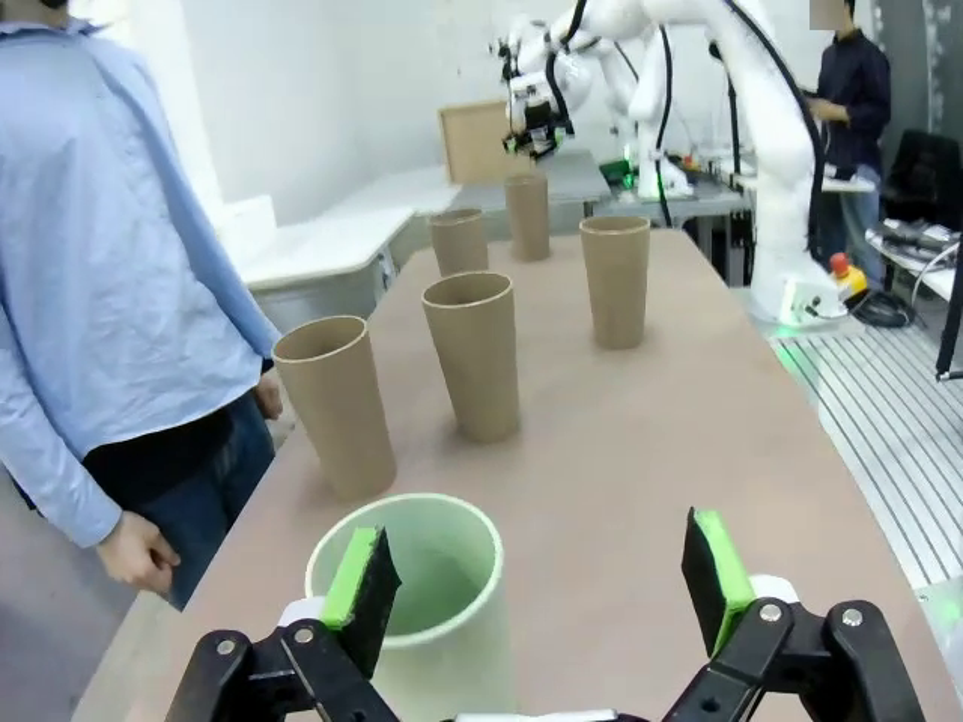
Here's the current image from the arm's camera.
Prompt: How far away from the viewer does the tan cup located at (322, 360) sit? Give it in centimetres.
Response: ~42.2 centimetres

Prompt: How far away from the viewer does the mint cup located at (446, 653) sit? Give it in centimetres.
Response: ~19.6 centimetres

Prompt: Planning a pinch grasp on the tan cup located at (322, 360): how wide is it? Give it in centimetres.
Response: ~7.5 centimetres

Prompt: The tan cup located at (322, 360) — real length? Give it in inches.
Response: ~6.7 inches

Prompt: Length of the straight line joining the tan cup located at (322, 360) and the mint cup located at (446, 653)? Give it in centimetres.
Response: ~28.0 centimetres

